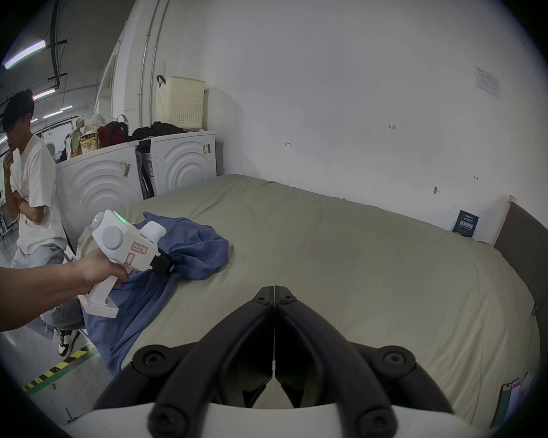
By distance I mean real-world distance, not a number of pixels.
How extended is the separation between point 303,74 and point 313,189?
0.784 meters

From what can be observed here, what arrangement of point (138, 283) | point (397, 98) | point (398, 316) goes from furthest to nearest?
point (397, 98), point (138, 283), point (398, 316)

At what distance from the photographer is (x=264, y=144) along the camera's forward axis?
1.203m

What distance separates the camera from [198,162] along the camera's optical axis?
119.8 cm

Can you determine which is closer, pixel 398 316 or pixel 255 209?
pixel 398 316

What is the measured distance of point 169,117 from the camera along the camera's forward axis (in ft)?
3.439

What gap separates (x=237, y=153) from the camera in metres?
1.366

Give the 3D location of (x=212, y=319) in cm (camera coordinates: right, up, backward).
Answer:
(-12.4, -20.3, -30.3)

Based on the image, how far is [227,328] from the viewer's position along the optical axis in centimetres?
6.6

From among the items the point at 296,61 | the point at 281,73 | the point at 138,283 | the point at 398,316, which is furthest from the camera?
the point at 281,73

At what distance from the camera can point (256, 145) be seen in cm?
124.2

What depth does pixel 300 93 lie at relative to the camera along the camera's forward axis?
92.2 centimetres

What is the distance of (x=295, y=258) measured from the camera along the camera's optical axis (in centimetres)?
48.6

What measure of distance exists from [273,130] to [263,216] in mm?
743

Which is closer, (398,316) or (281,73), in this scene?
(398,316)

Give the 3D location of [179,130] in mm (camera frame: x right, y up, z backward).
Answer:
(-701, 648, -1066)

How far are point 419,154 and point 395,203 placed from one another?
1.060 ft

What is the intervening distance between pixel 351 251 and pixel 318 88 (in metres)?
0.961

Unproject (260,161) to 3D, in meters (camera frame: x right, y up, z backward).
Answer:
(-0.102, 0.436, -1.275)

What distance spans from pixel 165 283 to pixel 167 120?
128.9 cm

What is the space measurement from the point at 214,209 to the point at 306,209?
41.4 centimetres

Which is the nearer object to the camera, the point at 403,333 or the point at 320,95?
the point at 403,333

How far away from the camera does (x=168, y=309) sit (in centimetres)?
30.2
